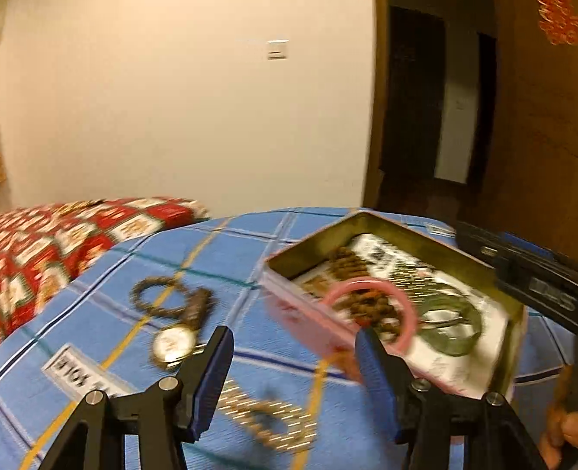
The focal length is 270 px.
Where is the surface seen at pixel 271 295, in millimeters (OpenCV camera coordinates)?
(-13, 45, 197)

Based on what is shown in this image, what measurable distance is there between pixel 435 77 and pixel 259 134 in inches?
87.47

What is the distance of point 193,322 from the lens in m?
0.19

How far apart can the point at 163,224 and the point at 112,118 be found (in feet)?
4.43

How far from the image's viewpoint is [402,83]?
2.22 meters

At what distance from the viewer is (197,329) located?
19.3 centimetres

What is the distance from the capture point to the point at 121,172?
4.514 feet

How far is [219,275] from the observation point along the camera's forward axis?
25.3cm

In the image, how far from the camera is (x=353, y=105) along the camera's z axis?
110.1 cm

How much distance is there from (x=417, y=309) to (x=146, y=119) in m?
1.53

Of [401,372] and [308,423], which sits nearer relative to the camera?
[401,372]

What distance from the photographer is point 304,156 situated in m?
1.25

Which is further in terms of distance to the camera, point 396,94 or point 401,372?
point 396,94

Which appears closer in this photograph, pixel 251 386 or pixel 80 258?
pixel 251 386

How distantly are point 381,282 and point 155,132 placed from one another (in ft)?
4.76

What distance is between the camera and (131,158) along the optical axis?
132.9 centimetres

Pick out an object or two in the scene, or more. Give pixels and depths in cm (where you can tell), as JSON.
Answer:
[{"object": "red patterned quilt", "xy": [9, 276]}, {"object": "gold bead chain", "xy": [272, 419]}, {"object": "watch", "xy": [173, 344], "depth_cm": 17.3}, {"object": "green bangle", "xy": [459, 323]}, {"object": "blue plaid blanket", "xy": [247, 259], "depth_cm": 27.7}, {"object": "open pink tin box", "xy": [303, 306], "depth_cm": 17.2}]

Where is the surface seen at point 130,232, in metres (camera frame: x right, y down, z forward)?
(-0.250, -0.010, 0.370)
